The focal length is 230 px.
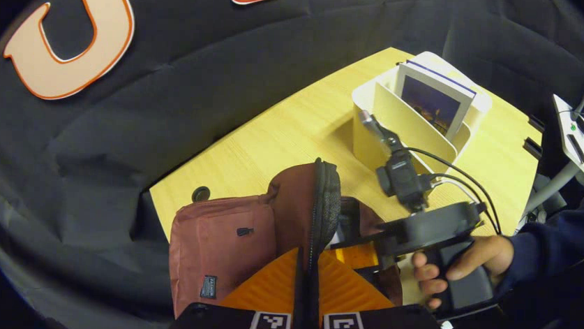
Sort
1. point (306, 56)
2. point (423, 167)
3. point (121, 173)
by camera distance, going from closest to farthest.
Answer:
point (423, 167) < point (121, 173) < point (306, 56)

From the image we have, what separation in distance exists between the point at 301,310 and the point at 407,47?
116.3 cm

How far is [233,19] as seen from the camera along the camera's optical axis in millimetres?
342

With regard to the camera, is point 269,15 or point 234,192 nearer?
point 269,15

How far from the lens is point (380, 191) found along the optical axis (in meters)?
0.48

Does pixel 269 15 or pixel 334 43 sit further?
pixel 334 43

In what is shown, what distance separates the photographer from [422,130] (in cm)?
39.6

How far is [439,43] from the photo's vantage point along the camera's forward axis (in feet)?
2.31

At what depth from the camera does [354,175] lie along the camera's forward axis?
51.9cm

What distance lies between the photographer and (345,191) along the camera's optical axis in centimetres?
50.0

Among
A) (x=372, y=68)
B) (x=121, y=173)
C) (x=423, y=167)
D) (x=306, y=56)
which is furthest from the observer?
(x=372, y=68)

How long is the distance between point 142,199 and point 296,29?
26.64 inches

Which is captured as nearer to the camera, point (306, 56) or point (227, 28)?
point (227, 28)

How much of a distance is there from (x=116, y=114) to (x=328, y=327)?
50.8 centimetres

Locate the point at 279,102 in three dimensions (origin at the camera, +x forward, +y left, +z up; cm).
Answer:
(70.7, 4.2, 23.2)

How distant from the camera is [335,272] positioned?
107mm

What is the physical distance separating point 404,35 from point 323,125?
0.68m

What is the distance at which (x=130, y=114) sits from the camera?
0.37 metres

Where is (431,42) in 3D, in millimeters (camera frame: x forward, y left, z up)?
(727, -632, 635)

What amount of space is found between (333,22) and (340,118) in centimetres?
32.4

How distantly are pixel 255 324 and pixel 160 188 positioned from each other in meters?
0.64

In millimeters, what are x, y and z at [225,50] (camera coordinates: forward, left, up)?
(400, 144, 272)

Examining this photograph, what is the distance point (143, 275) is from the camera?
415 mm
